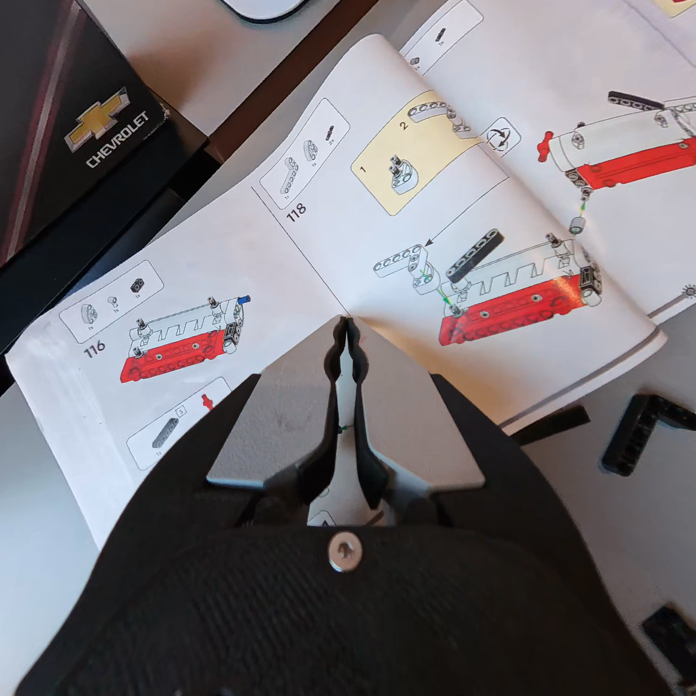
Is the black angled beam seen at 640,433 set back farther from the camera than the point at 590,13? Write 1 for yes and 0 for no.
0
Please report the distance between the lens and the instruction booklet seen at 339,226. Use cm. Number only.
15.3
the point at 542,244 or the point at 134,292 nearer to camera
point at 542,244
